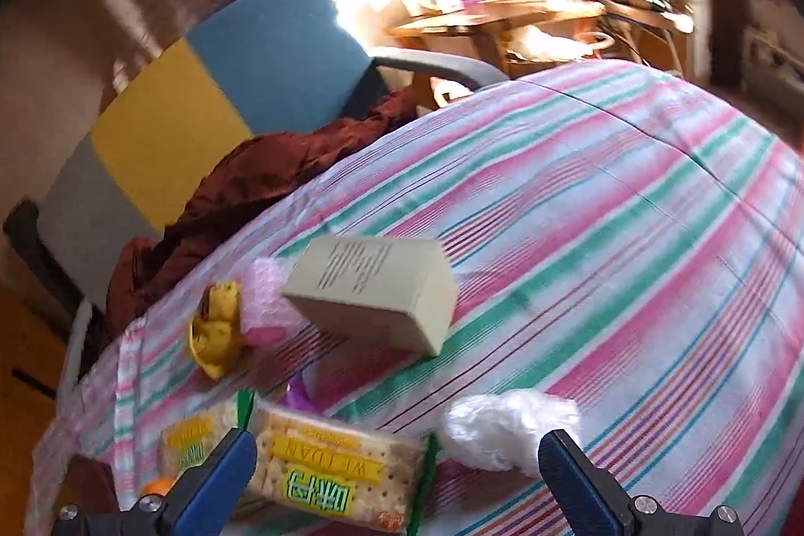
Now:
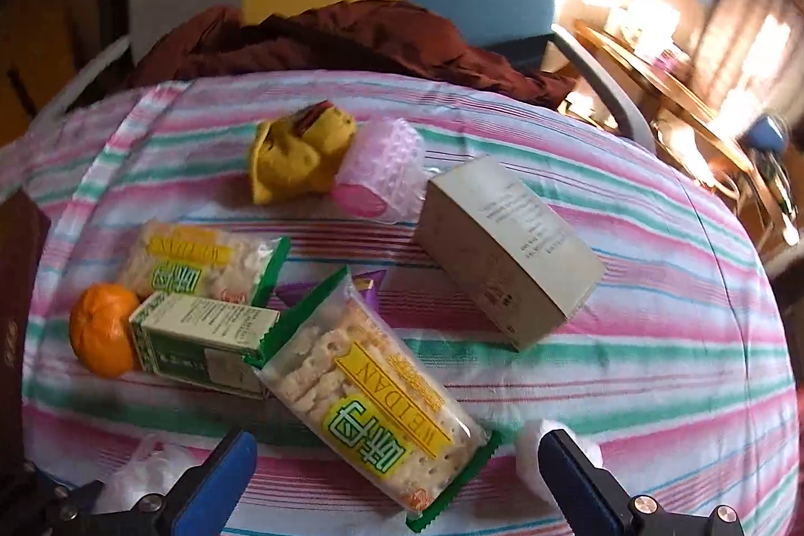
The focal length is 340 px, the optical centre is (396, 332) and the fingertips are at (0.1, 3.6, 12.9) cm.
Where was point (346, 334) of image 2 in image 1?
[270, 431]
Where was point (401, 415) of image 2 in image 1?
[331, 465]
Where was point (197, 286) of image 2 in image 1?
[203, 453]
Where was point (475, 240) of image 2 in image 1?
[330, 309]
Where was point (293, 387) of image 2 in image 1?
[256, 482]
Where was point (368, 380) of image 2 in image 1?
[295, 452]
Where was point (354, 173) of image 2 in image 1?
[246, 323]
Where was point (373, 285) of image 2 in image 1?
[291, 387]
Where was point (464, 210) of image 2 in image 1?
[307, 297]
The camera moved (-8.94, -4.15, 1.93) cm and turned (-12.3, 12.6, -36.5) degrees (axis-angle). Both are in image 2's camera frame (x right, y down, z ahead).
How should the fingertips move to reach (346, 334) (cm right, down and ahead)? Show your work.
In image 1: (270, 431)
Lens distortion: too large to triangulate
Estimated depth ≈ 12.8 cm
Right of the camera = (x − centre x) × depth ÷ focal length = (346 − 396) × 12.8 ÷ 340 = -1.9 cm
Down from the camera = (y − centre y) × depth ÷ focal length = (334 − 332) × 12.8 ÷ 340 = 0.1 cm
Offset = (right, down, depth) − fingertips = (-1.9, 0.1, 12.8) − (0.1, 3.6, 12.9) = (-2.0, -3.5, -0.1) cm
Between the fingers? no
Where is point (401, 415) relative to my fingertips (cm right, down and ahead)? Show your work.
In image 1: (331, 465)
Lens distortion: small
Corrected for the turn = (331, 465) rotated by (12.3, -12.6, 36.5) degrees = (209, 309)
Parallax in x = 209 − 401 = -192 px
Pixels from centre = 209 − 396 = -187 px
Depth = (focal length × move right − pixels from centre × move ahead) ÷ parallax = (340 × (-8.94) − (-187) × 1.93) ÷ (-192) = (-3039.6 − (-360.91)) ÷ (-192) = -2678.69 ÷ (-192) = 14.0 cm
Right of the camera = (x − centre x) × depth ÷ focal length = (401 − 396) × 14.0 ÷ 340 = 0.2 cm
Down from the camera = (y − centre y) × depth ÷ focal length = (415 − 332) × 14.0 ÷ 340 = 3.4 cm
Offset = (right, down, depth) − fingertips = (0.2, 3.4, 14.0) − (0.1, 3.6, 12.9) = (0.1, -0.2, 1.1) cm
Between the fingers? maybe
